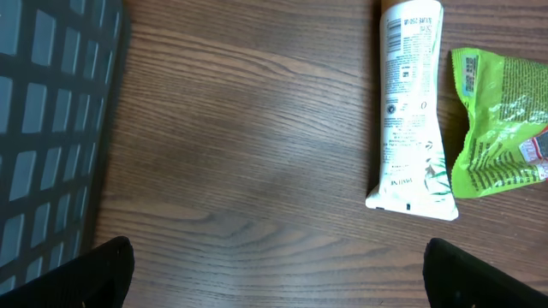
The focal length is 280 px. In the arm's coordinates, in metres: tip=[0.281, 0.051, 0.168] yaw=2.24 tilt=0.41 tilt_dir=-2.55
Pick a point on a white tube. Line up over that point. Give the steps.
White tube: at (412, 192)
Where the gripper would land: (268, 179)
Gap right in the image: about 0.124 m
Gap up in the image: about -0.005 m
Image right, in the arm's axes = (cos(yaw), sin(yaw)) = (cos(2.24), sin(2.24)) = (-0.620, 0.784)
Image up, in the arm's axes = (-sin(yaw), cos(yaw)) = (-0.784, -0.620)
Move = gap right * image right + gap up * image up = 0.124 * (-0.620, 0.784) + (-0.005) * (-0.784, -0.620) = (-0.073, 0.100) m
Goal = tip + move = (0.281, 0.051) + (-0.073, 0.100) = (0.208, 0.151) m
Distance to move = sqrt((-0.073)^2 + 0.100^2) = 0.124 m
Lined up before the move (within 0.02 m)? 0.124 >= 0.02, so no
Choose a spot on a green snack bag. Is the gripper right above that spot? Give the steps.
Green snack bag: at (501, 82)
Where the gripper would land: (268, 179)
Gap right in the image: about 0.208 m
Gap up in the image: about 0.093 m
Image right, in the arm's axes = (cos(yaw), sin(yaw)) = (cos(2.24), sin(2.24)) = (-0.620, 0.784)
Image up, in the arm's axes = (-sin(yaw), cos(yaw)) = (-0.784, -0.620)
Move = gap right * image right + gap up * image up = 0.208 * (-0.620, 0.784) + 0.093 * (-0.784, -0.620) = (-0.202, 0.105) m
Goal = tip + move = (0.281, 0.051) + (-0.202, 0.105) = (0.079, 0.156) m
Distance to move = sqrt((-0.202)^2 + 0.105^2) = 0.228 m
Lined up (within 0.02 m)? 0.228 >= 0.02, so no
